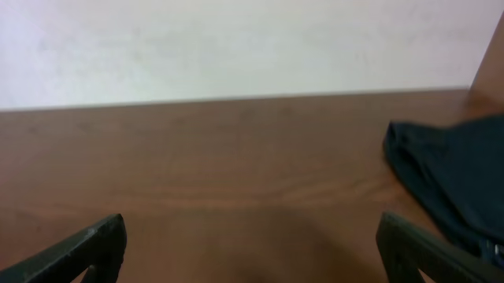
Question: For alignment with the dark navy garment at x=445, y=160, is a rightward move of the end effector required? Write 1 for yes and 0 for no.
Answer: 1

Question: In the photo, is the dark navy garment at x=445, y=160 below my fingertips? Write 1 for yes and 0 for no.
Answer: 0.

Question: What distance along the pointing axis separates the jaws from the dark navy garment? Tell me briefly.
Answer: The dark navy garment: 22.7 centimeters.

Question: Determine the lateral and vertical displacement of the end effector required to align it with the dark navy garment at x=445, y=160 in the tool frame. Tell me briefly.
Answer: You'd move 26.0 centimeters to the right and 9.4 centimeters down.

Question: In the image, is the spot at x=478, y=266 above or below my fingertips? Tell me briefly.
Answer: In the image, the spot at x=478, y=266 is below the fingertips.

